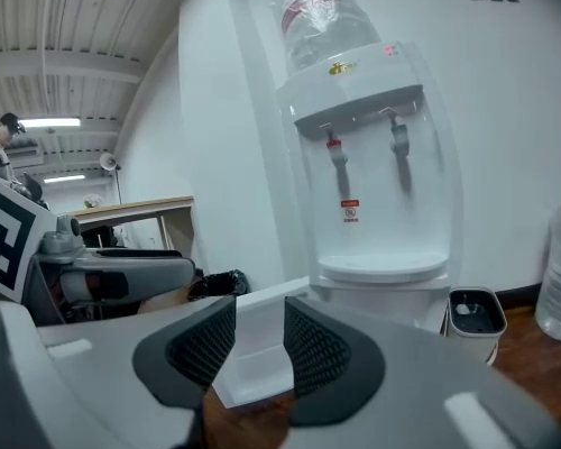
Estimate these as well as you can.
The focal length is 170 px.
what depth is the point at (368, 75) at
[centimetres] Return JSON.
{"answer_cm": 20.9}

Report the point-to-point distance between the point at (145, 212) and the point at (329, 101). [centimetres] Return JSON.
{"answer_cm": 124.7}

Compute the depth of the point at (366, 229) in camera coordinates. [centimetres] Return JSON.
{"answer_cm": 30.7}

How far does the point at (189, 150) lie from the point of view of this shot? [centimetres] Return JSON.
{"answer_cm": 78.5}

closer to camera: the point at (145, 212) or the point at (382, 302)? Return JSON.
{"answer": "point at (382, 302)"}

Checking: how far is the point at (380, 199) from my camera right now? [centimetres] Return JSON.
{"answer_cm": 28.4}

Range to the point at (329, 101)? [centimetres] Return JSON.
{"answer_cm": 25.3}

The point at (189, 150) from the point at (380, 199), distance? [centimetres] Return JSON.
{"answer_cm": 91.1}

